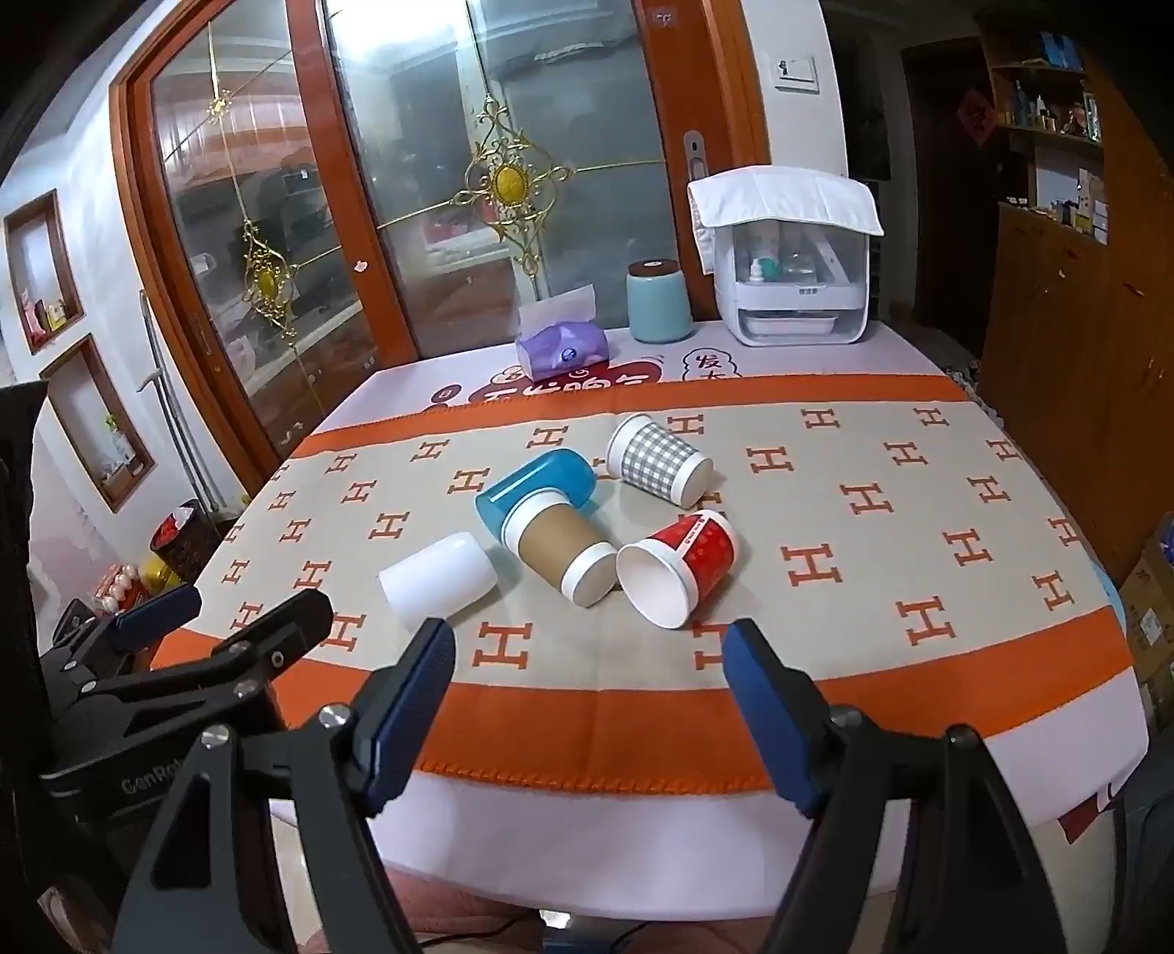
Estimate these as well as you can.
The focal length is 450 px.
Q: If the camera faces along -z, as in OpenGL, which would have the smaller z coordinate, the purple tissue pack located at <569, 346> or the grey checked paper cup located at <650, 459>?
A: The purple tissue pack
Q: After the wrist spins the camera half a turn around its viewing axis, where would the white plastic cup located at <450, 574> be relative to the grey checked paper cup located at <650, 459>: left or right?
A: Right
Q: First claim: the purple tissue pack located at <569, 346> is closer to the camera than the grey checked paper cup located at <650, 459>. Second claim: the grey checked paper cup located at <650, 459> is closer to the camera than the purple tissue pack located at <569, 346>. Which should be accepted, the first claim or the second claim?
A: The second claim
Q: If a wiper moved leftward across the whole photo, which would it pass later, the grey checked paper cup located at <650, 459> or the white plastic cup located at <450, 574>?
A: The white plastic cup
